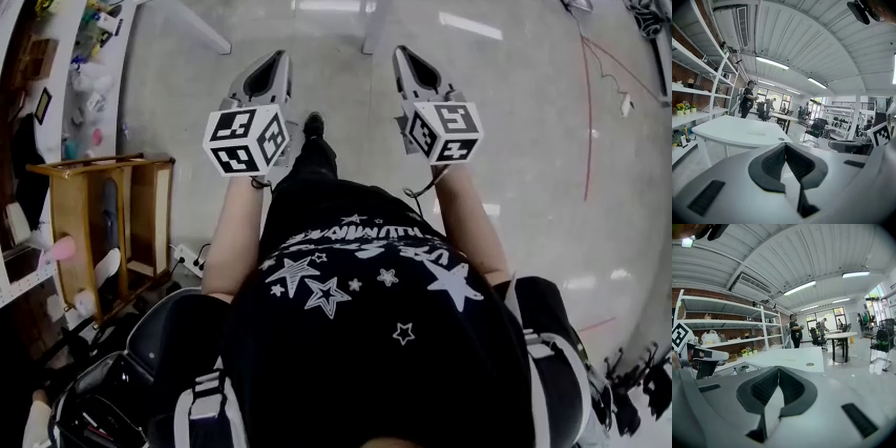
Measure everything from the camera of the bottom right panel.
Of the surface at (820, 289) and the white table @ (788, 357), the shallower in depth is the white table @ (788, 357).
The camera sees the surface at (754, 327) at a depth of 2.26 metres.
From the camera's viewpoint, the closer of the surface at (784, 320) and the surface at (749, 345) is the surface at (749, 345).
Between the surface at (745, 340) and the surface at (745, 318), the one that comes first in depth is the surface at (745, 340).
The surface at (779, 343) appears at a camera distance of 3.63 metres.
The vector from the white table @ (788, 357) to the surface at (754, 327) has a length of 2.01 metres.
